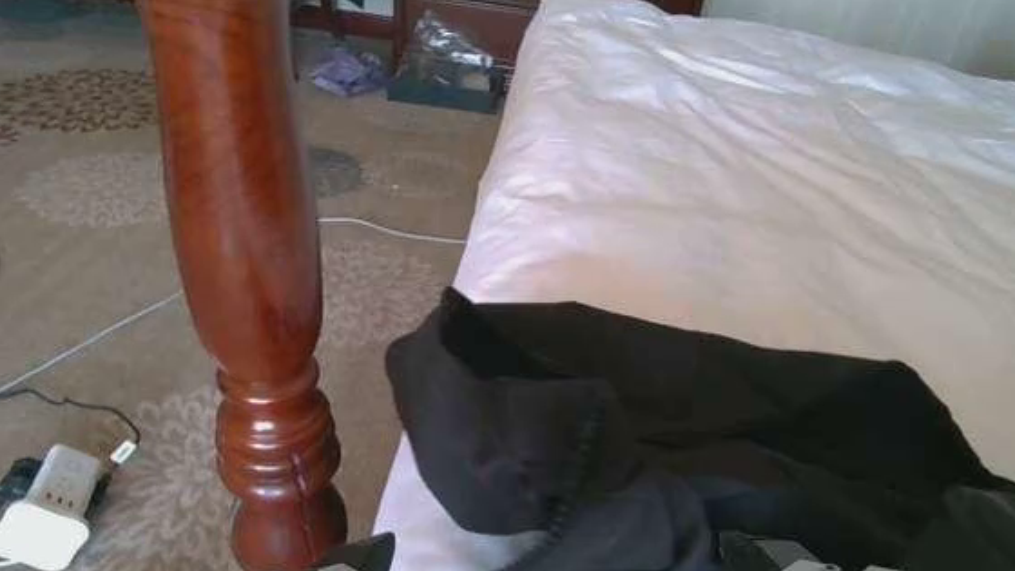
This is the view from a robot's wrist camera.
With the gripper opened to 20 cm, will the white power adapter at <46, 504> fit between the fingers? Yes or no?

yes

How far from the camera would you say the white power adapter at <46, 504> is? (in centimetres)

95.9 cm

Along its longest axis, how long is the white power adapter at <46, 504>? (in centimetres)

18.3 cm

